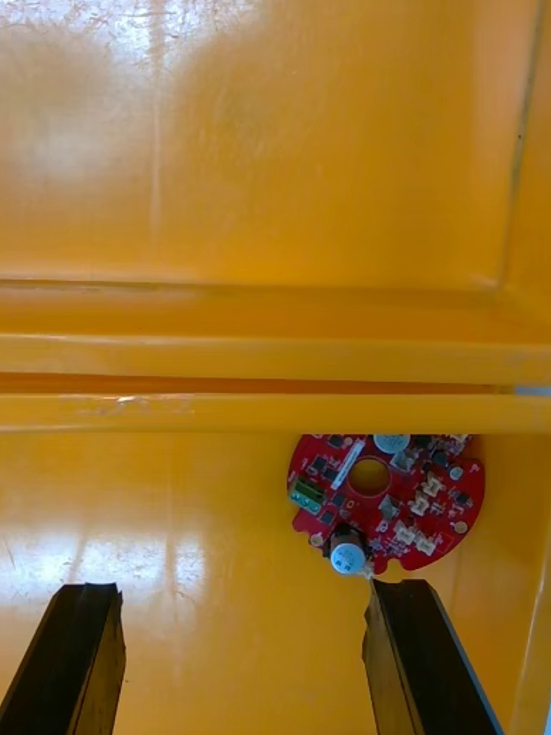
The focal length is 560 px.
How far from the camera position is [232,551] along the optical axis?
11.40 inches

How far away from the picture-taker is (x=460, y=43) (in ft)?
0.71

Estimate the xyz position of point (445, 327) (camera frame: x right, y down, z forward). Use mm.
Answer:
(62, -15, 208)

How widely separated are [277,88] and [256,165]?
3.1 centimetres

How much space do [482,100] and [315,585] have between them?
0.798 ft

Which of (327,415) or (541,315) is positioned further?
(541,315)

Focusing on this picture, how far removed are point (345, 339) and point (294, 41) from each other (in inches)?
4.85

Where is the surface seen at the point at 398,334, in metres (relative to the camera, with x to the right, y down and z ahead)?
(0.043, -0.012, 0.198)

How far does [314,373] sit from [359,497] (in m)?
0.10

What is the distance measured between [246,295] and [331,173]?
0.205 ft

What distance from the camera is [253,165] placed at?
228 mm

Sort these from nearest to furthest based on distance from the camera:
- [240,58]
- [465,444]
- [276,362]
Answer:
[276,362], [240,58], [465,444]

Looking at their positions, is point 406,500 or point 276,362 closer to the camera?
point 276,362

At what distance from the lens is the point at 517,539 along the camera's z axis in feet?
0.78

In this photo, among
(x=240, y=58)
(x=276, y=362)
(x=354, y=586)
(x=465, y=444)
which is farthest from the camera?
(x=354, y=586)

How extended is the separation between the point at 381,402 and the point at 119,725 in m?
0.27

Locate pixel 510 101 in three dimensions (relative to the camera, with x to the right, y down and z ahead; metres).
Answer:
(0.096, -0.109, 0.225)

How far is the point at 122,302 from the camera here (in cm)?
22.4

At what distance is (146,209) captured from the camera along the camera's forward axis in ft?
0.76

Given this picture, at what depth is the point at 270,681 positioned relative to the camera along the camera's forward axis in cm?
32.0

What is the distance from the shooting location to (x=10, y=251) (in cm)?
23.4

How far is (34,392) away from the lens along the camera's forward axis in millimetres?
186
